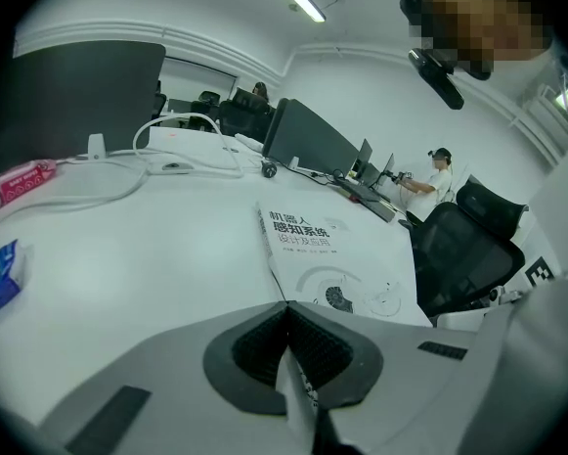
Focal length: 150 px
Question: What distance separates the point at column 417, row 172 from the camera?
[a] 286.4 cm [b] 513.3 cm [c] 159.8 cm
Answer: [c]

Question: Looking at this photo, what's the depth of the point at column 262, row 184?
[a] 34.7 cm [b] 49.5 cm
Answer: [a]

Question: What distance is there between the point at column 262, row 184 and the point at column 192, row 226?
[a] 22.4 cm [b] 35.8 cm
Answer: [a]

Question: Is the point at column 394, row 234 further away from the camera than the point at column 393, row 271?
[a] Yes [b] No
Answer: [a]

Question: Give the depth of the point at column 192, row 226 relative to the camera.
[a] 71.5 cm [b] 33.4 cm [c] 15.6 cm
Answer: [c]

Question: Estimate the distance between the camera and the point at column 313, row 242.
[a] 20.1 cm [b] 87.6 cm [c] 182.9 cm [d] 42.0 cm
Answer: [a]

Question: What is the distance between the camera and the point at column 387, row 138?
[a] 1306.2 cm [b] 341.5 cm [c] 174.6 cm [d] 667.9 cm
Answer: [c]

